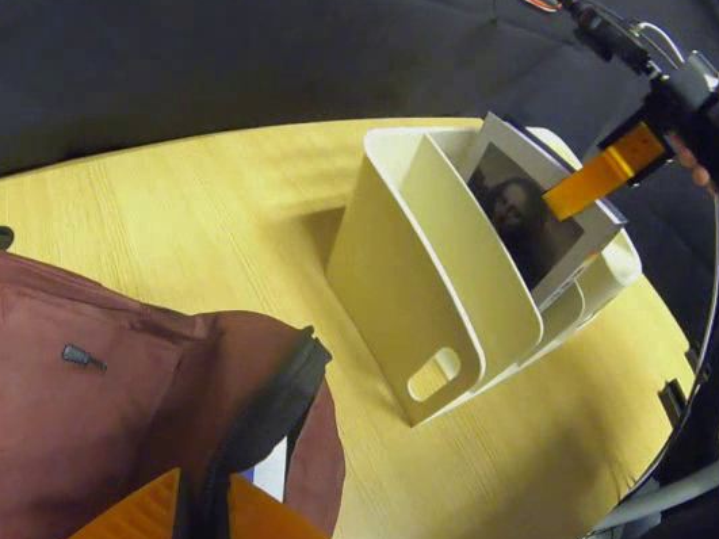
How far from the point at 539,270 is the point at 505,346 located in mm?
87

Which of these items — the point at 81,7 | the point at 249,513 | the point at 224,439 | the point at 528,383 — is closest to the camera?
the point at 249,513

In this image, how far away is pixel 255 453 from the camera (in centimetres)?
14.5

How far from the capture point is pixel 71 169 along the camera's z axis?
19.63 inches

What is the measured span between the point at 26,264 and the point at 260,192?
1.124ft

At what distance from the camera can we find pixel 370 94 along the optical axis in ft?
2.275

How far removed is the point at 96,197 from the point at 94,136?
0.325 feet

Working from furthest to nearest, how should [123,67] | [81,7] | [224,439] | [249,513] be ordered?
1. [123,67]
2. [81,7]
3. [224,439]
4. [249,513]

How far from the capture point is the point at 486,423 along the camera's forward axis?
44.3cm

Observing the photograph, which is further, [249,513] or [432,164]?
[432,164]

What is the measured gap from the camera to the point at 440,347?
1.160 ft

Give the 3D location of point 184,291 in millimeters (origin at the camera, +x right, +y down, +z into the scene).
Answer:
(-183, 26, 425)

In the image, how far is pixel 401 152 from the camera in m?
0.432

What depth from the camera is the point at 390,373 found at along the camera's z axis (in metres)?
0.425

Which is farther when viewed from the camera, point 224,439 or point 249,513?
point 224,439

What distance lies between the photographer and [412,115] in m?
0.814

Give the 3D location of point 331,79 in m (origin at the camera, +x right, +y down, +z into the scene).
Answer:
(-0.018, -0.330, 0.611)

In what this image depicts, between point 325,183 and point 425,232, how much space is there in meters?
0.209

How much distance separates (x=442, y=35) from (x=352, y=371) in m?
0.609

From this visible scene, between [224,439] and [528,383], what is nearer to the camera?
[224,439]

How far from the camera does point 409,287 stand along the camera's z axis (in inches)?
14.69

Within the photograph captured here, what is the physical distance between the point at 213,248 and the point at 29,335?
253 millimetres

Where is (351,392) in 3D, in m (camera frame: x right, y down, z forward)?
(-0.003, 0.135, 0.411)
